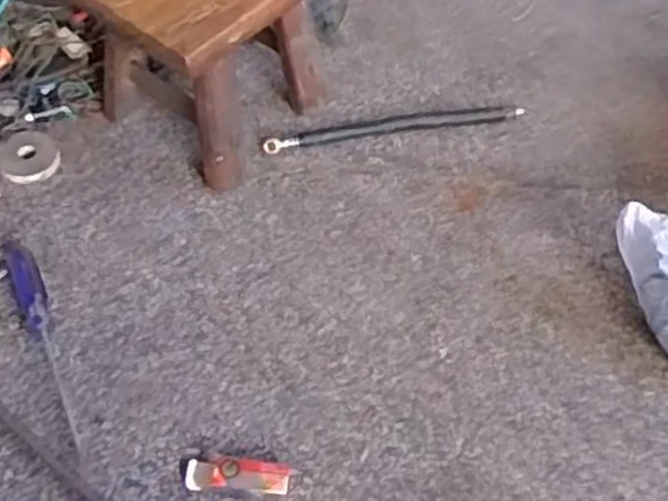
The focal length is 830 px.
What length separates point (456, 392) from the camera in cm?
78.1

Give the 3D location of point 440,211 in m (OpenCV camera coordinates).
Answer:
(0.116, -0.043, 0.905)

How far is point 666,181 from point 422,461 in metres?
0.451

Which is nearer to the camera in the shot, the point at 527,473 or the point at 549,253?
the point at 527,473

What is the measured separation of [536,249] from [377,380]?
0.769 ft

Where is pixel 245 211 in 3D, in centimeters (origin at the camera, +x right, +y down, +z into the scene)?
(-9.5, -4.2, 89.0)

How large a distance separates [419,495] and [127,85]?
54.3 centimetres

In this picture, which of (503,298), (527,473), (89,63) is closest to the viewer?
(527,473)

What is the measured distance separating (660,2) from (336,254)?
2.049ft

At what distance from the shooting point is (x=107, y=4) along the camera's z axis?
31.30 inches

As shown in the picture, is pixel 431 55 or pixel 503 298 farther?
pixel 431 55

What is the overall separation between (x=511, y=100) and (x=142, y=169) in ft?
1.446

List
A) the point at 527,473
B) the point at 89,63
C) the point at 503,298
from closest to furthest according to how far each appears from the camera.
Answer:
the point at 527,473 → the point at 503,298 → the point at 89,63

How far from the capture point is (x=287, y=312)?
2.699 feet

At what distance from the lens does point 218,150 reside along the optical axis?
34.00 inches

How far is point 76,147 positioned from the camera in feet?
3.104

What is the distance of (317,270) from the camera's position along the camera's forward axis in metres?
0.854

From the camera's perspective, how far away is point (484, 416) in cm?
76.9

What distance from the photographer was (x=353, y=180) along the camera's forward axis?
92.4cm

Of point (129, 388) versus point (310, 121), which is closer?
point (129, 388)

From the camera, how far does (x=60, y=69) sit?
0.950 metres

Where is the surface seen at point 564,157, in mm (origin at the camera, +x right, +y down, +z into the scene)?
(266, -107, 957)

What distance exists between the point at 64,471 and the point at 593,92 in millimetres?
742
